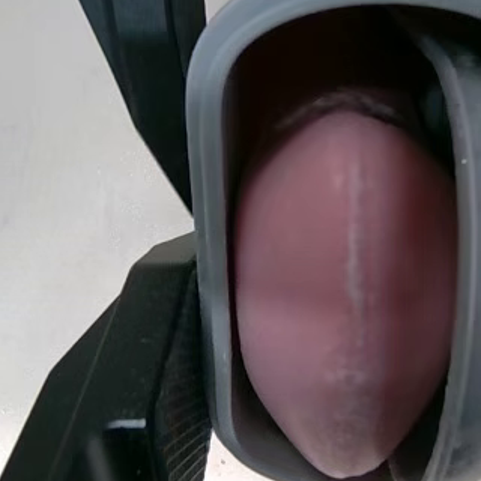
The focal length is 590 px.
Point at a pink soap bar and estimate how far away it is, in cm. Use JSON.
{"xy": [346, 211], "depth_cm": 5.5}
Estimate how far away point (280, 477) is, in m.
0.074
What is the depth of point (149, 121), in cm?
6.9
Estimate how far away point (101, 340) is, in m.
0.063
